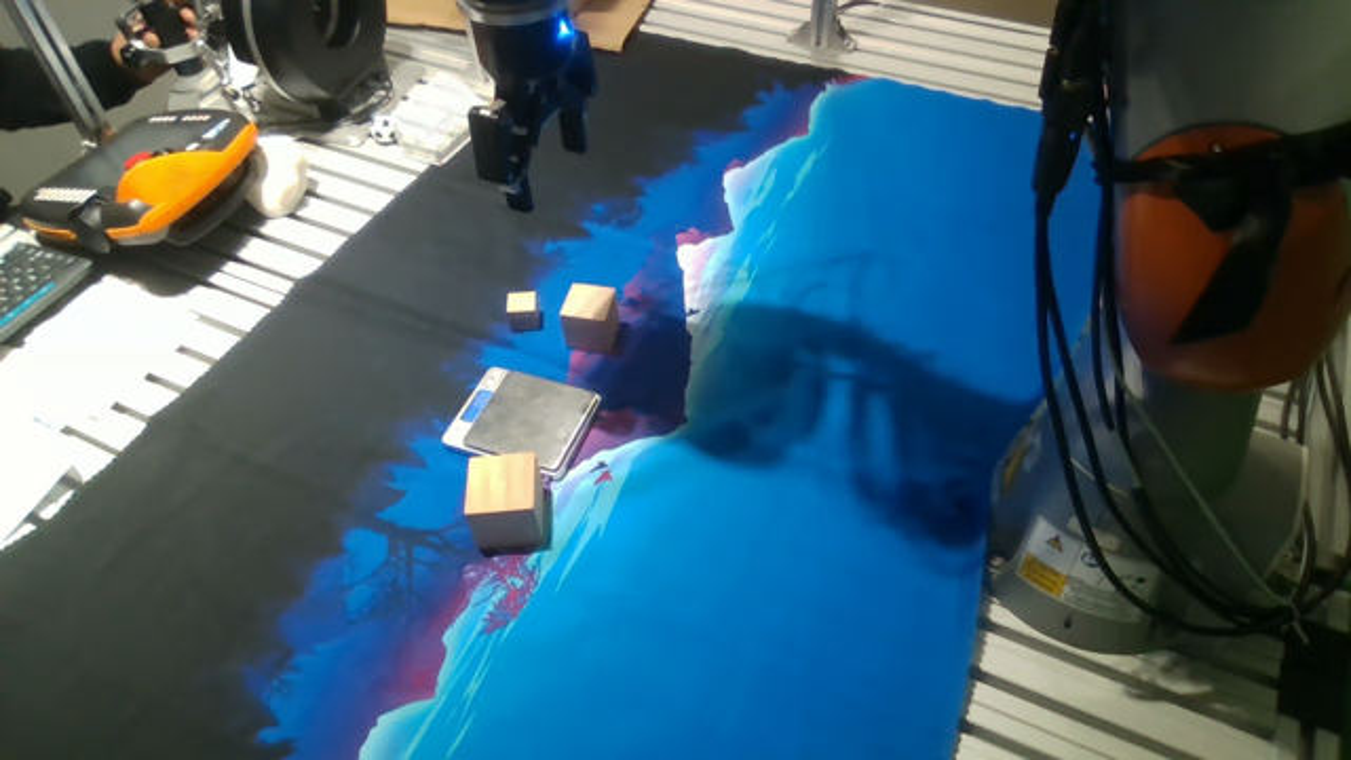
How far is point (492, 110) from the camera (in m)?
0.725
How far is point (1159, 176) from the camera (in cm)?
48.5
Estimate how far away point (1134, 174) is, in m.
0.496
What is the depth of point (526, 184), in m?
0.785
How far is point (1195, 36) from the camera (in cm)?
45.3
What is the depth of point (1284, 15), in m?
0.433
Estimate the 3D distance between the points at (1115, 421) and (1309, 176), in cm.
24.6
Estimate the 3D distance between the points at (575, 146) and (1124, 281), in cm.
49.5
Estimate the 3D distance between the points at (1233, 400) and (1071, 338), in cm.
20.5
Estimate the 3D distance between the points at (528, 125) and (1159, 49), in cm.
45.5
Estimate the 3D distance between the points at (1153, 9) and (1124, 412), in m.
0.294
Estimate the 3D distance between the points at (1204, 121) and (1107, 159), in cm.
5.8
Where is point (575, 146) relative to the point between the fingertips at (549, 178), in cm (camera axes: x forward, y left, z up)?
2.1, -2.0, 3.2
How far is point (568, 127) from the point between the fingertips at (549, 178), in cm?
4.9
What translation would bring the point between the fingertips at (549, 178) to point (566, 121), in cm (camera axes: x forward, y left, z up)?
0.5, -1.4, 5.0
